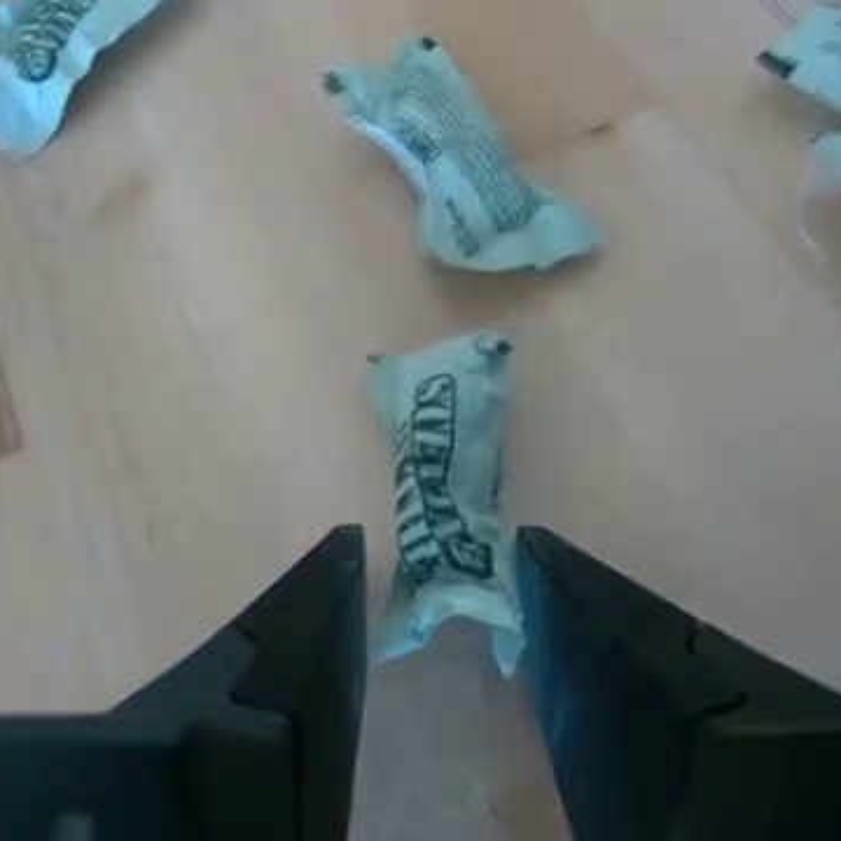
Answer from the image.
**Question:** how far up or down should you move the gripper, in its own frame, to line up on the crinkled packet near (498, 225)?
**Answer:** The gripper should go 0.044 metres up.

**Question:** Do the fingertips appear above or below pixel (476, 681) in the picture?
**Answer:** The fingertips appear above pixel (476, 681) in the picture.

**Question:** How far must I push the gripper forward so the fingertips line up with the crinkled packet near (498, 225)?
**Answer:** Still 0.035 metres.

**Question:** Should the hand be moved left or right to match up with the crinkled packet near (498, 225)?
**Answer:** Confirmed: right.

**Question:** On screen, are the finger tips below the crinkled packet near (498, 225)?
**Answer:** Yes.

